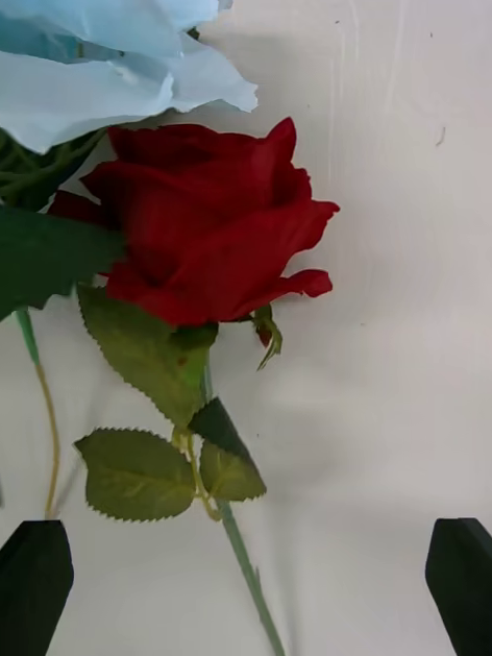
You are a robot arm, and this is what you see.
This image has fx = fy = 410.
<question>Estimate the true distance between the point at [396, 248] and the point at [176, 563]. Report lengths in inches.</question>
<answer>~8.0 in</answer>
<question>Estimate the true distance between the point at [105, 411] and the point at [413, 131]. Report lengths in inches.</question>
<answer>~7.3 in</answer>
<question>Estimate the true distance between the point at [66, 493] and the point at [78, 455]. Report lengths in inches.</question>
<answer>~1.2 in</answer>
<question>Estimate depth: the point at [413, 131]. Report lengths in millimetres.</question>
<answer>~146 mm</answer>
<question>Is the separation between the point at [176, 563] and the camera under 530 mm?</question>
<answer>Yep</answer>
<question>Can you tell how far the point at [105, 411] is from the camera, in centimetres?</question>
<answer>~21.2 cm</answer>
